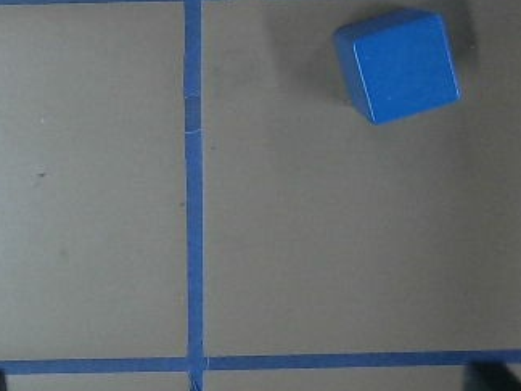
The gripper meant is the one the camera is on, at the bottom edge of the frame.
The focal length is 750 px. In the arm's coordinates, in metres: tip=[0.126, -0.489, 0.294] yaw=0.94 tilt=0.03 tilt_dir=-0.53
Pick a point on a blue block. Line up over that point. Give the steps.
Blue block: at (394, 55)
Where the gripper would land: (194, 140)
Gap right in the picture ≈ 0.105 m
Gap up in the picture ≈ 0.053 m
Picture right, in the arm's axes = (cos(yaw), sin(yaw)) = (cos(0.94), sin(0.94)) = (0.590, 0.808)
Picture up, in the arm's axes = (-sin(yaw), cos(yaw)) = (-0.808, 0.590)
Move = gap right * picture right + gap up * picture up = 0.105 * (0.590, 0.808) + 0.053 * (-0.808, 0.590) = (0.019, 0.116) m
Goal = tip + move = (0.126, -0.489) + (0.019, 0.116) = (0.145, -0.373) m
Distance to move = sqrt(0.019^2 + 0.116^2) = 0.118 m
Already lined up (within 0.02 m)? 0.118 >= 0.02, so no
